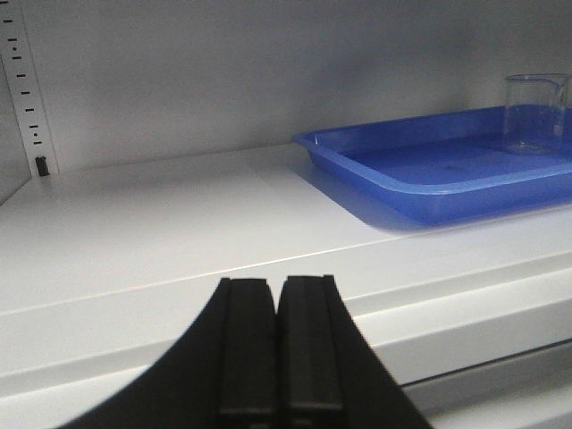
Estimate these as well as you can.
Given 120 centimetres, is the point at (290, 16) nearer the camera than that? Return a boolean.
true

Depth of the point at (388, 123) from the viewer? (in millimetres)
529

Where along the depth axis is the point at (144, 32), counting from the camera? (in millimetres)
538

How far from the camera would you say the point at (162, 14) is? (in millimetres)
538

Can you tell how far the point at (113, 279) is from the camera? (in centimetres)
27

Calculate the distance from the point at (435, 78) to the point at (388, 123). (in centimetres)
18

